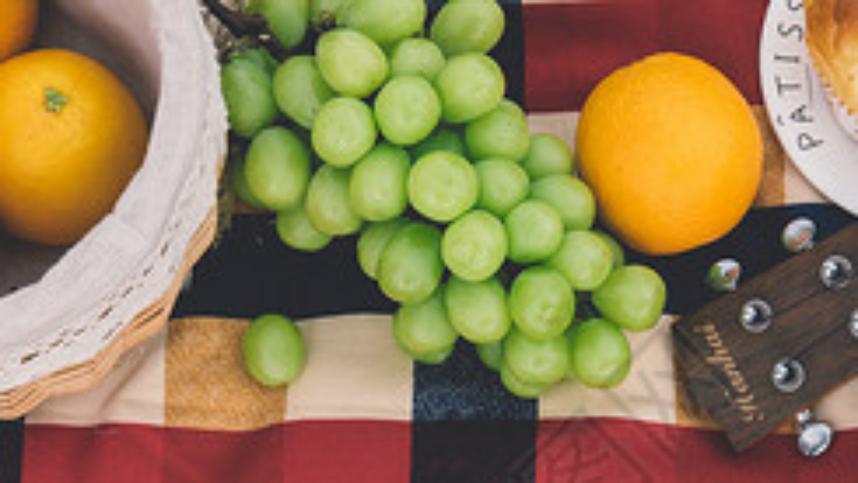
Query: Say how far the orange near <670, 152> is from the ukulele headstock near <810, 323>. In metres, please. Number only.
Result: 0.105
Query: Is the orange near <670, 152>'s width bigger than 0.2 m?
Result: No.
